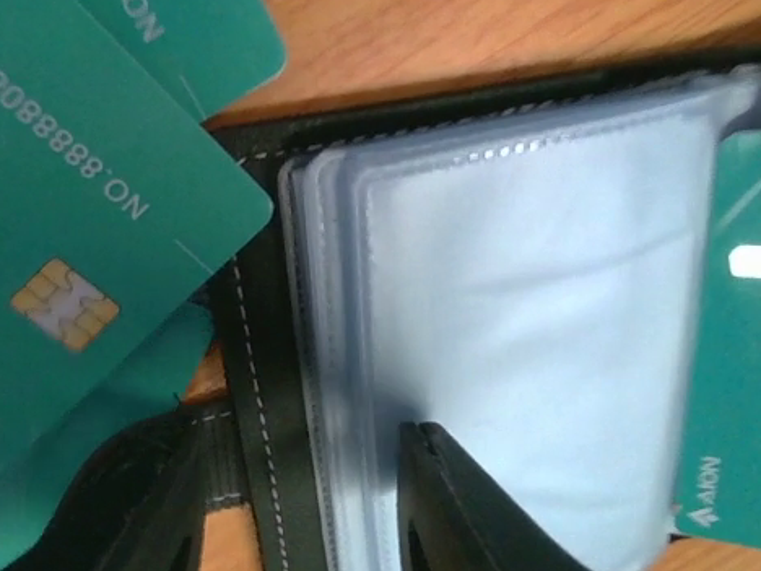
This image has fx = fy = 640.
Query: Would a move to the left bring the gripper in line with the teal credit card located at [752, 446]?
Result: nope
Query: by how far is the card holder located at [340, 174] above or below the gripper axis in the wrist cam image
(Unit: cm) A rough figure will do.
Result: A correction of 4 centimetres up.
Query: How far does the teal credit card located at [752, 446] lie from the point of view of this shot? (Unit: cm) A rough figure will do.
Result: Approximately 11 centimetres.
